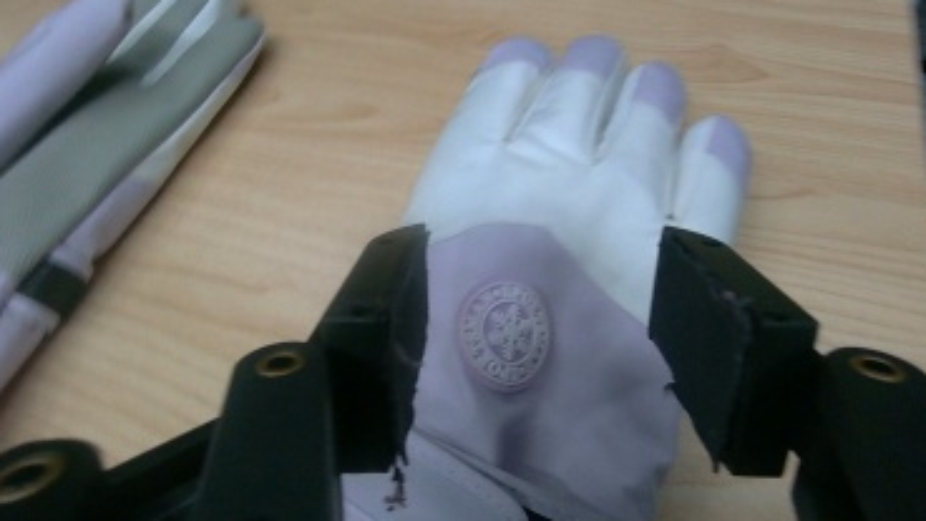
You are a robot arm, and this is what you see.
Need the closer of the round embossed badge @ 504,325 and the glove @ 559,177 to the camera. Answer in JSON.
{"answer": "round embossed badge"}
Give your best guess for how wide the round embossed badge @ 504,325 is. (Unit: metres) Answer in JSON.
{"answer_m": 0.022}
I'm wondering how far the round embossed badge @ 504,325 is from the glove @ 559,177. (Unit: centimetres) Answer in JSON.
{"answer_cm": 5.9}
